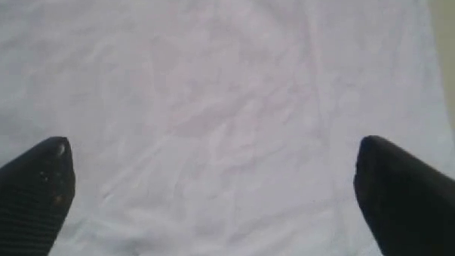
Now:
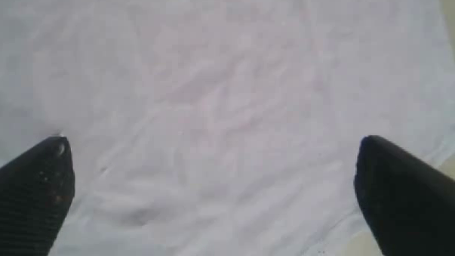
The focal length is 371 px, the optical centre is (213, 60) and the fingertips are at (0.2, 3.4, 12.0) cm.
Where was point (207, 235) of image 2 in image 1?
out of view
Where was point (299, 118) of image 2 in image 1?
[298, 162]
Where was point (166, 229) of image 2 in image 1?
out of view
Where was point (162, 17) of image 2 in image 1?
[179, 52]
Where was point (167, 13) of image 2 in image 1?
[184, 49]
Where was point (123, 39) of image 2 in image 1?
[140, 70]
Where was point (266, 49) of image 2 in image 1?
[273, 92]
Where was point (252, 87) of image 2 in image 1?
[256, 127]
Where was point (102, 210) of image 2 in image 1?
[99, 236]
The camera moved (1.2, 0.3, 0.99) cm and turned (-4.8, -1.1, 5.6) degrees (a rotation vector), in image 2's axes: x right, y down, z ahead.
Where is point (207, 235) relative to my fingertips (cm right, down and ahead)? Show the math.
Same point in image 1: out of view, so can't triangulate
Depth ≈ 25.1 cm
Right of the camera = (x - centre x) · depth / focal length = (207 - 213) · 25.1 / 371 = -0.4 cm
Down from the camera = (y - centre y) · depth / focal length = (235 - 60) · 25.1 / 371 = 11.8 cm
From the fingertips = (right, down, depth) - fingertips = (-0.4, 11.8, 25.1) - (0.2, 3.4, 12.0) = (-0.6, 8.4, 13.1) cm
Between the fingers? no
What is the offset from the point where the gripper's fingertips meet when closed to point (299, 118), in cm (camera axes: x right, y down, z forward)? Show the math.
Same point in image 1: (298, 162)
Lens distortion: small
Corrected for the turn = (298, 162) rotated by (4.8, 1.1, -5.6) degrees = (312, 121)
Disparity in x = 312 - 299 = 13 px
Pixels from centre = 312 - 213 = 99 px
Depth = (focal length · move right - pixels from centre · move ahead) / disparity = (371 · 1.2 - 99 · 0.99) / 13 = (445.2 - 98.01) / 13 = 347.19 / 13 = 26.7 cm
Right of the camera = (x - centre x) · depth / focal length = (299 - 213) · 26.7 / 371 = 6.2 cm
Down from the camera = (y - centre y) · depth / focal length = (118 - 60) · 26.7 / 371 = 4.2 cm
From the fingertips = (right, down, depth) - fingertips = (6.2, 4.2, 26.7) - (0.2, 3.4, 12.0) = (6.0, 0.8, 14.7) cm
Between the fingers? no
